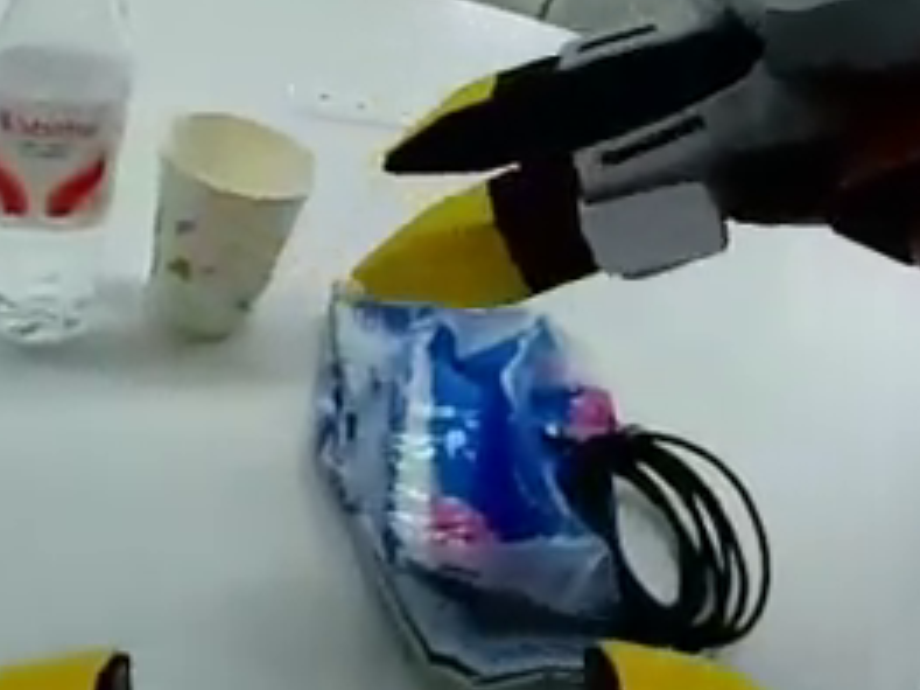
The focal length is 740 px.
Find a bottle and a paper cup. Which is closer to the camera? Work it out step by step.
Bottle: at (57, 64), depth ≈ 21.9 cm
Paper cup: at (229, 264), depth ≈ 30.0 cm
Compare the depths: 21.9 < 30.0
Answer: bottle
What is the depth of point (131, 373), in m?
0.298
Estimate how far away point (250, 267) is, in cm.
30.6
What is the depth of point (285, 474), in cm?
28.3
